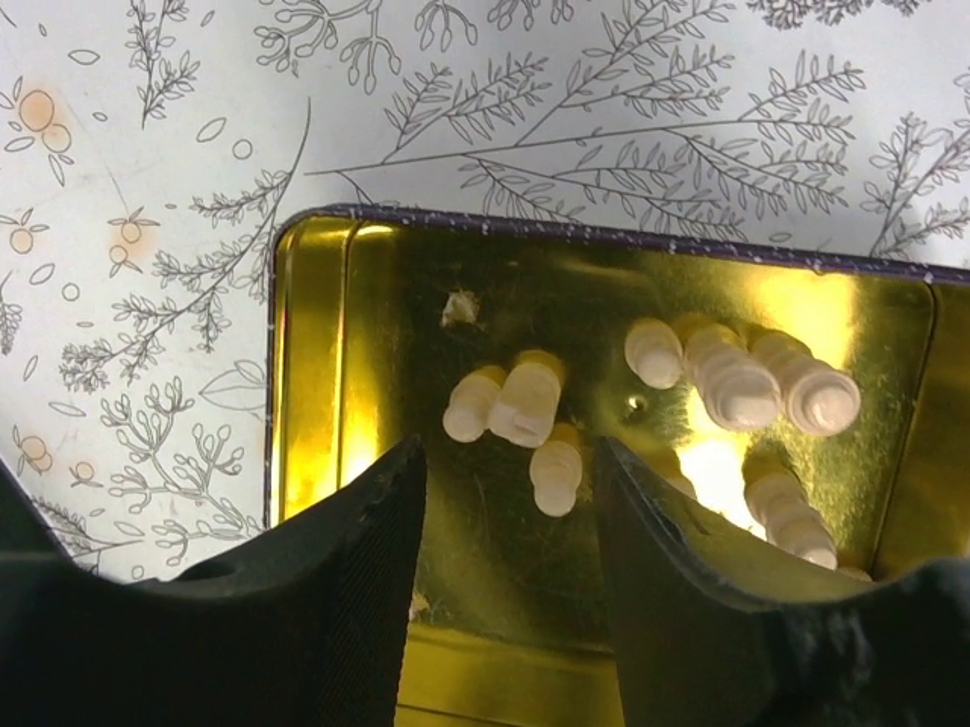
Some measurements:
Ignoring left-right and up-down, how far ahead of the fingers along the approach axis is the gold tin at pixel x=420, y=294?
I'd say 63 mm.
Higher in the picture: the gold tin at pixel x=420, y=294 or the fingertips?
In the picture, the gold tin at pixel x=420, y=294 appears higher than the fingertips.
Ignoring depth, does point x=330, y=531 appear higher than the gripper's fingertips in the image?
No.
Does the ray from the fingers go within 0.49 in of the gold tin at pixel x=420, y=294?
No
